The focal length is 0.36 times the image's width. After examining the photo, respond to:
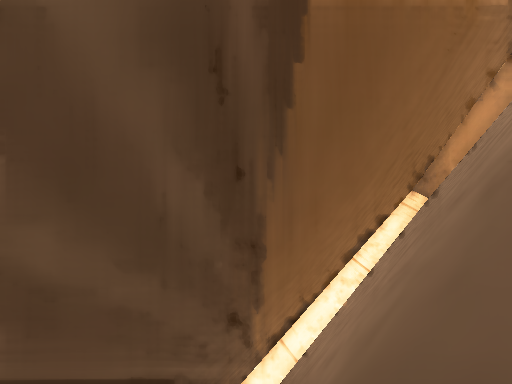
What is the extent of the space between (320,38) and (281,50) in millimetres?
28

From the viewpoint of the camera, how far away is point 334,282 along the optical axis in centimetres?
102.7

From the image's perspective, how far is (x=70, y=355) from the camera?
0.352 ft

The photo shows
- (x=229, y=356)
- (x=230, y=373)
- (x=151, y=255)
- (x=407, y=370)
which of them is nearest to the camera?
(x=407, y=370)

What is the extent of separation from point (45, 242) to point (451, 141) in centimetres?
151.0

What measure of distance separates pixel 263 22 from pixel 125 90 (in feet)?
0.19

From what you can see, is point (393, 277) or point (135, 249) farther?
point (393, 277)

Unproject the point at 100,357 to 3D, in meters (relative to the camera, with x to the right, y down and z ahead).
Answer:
(-0.096, 0.103, 0.125)

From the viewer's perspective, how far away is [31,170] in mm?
58

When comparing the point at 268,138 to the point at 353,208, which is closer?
the point at 268,138

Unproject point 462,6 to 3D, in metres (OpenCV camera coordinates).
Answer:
(0.208, -0.187, 0.203)

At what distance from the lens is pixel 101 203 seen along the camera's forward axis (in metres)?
0.08

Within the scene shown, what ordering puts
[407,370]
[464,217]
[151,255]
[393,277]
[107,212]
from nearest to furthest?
[407,370], [107,212], [151,255], [464,217], [393,277]

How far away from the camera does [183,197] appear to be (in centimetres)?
10.0

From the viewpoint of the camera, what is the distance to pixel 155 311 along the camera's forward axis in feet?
0.45

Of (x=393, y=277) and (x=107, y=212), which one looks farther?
(x=393, y=277)

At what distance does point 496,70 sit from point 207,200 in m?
1.23

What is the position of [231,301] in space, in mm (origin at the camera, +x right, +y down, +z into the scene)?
(-27, 122, 225)

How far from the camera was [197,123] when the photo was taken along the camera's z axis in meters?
0.08

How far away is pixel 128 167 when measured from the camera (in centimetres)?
7.5

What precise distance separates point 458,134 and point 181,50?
144.6 cm

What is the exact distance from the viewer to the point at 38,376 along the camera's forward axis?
101mm
